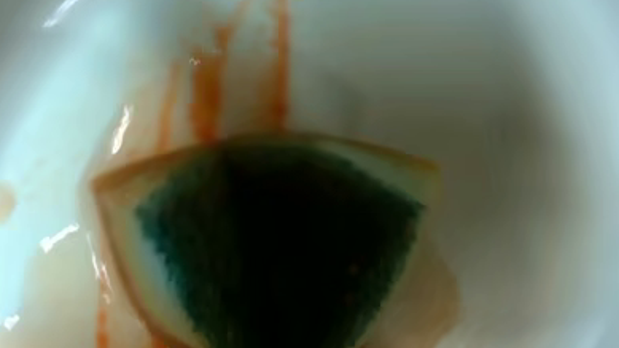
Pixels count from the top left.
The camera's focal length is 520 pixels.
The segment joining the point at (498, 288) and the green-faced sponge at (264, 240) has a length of 7 centimeters.
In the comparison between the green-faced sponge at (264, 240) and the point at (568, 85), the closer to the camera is the green-faced sponge at (264, 240).
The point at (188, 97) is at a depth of 9 centimeters.
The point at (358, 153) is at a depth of 10 centimeters.
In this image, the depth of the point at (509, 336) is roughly 13 centimeters.
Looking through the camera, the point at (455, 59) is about 11 centimeters away.
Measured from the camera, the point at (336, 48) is 10 centimeters away.
